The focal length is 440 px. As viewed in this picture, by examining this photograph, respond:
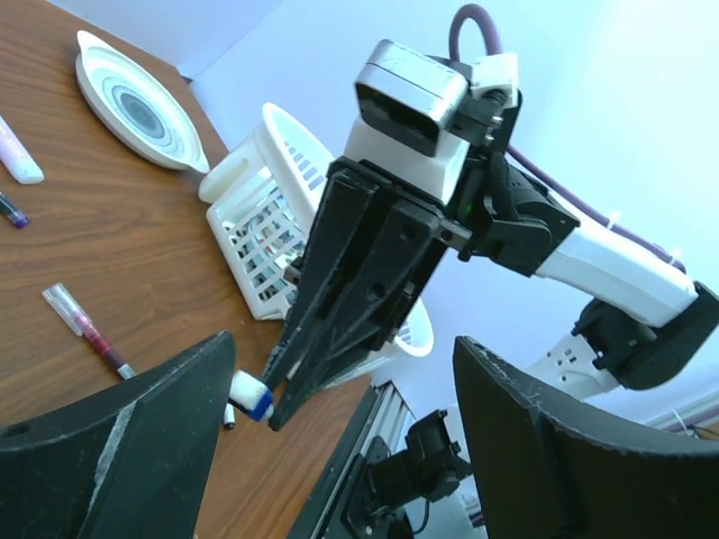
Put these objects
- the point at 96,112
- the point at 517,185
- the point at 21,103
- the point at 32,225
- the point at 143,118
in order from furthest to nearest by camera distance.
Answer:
1. the point at 143,118
2. the point at 96,112
3. the point at 21,103
4. the point at 32,225
5. the point at 517,185

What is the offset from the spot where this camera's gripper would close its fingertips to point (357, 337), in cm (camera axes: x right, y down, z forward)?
(0.4, 0.9, 8.0)

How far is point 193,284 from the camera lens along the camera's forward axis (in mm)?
512

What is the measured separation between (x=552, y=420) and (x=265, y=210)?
21.13 inches

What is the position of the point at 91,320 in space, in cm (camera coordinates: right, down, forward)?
(-22.7, 3.9, 35.8)

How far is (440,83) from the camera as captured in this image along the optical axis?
17.4cm

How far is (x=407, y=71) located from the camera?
0.574ft

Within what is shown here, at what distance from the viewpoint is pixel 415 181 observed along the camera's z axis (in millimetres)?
215

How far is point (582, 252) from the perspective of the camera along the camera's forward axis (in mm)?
344

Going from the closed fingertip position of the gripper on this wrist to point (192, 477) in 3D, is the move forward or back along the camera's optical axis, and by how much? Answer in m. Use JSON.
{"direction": "back", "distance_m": 0.037}

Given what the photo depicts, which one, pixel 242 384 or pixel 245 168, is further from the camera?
pixel 245 168

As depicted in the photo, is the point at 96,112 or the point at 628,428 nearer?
the point at 628,428

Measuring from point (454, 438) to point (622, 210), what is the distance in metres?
0.497

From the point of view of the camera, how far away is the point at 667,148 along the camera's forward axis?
2.328ft

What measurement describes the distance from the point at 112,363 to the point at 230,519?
0.167m

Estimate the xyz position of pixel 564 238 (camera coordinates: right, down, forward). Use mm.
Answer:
(148, -26, 325)

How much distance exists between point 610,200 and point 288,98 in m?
0.624

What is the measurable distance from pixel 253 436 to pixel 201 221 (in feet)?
0.984

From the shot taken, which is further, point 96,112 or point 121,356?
point 96,112

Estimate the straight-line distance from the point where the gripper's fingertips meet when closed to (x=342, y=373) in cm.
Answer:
10.2

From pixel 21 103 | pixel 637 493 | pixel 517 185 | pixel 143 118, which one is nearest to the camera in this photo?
pixel 637 493

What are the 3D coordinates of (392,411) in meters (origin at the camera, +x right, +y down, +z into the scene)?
(0.048, 0.256, 0.810)

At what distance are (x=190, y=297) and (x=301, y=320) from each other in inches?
12.83

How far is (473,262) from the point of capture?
814 mm

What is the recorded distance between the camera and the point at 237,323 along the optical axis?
21.39 inches

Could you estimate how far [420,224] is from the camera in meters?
0.200

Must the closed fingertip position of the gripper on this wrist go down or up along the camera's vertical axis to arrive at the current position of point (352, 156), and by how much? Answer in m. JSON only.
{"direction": "up", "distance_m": 0.083}
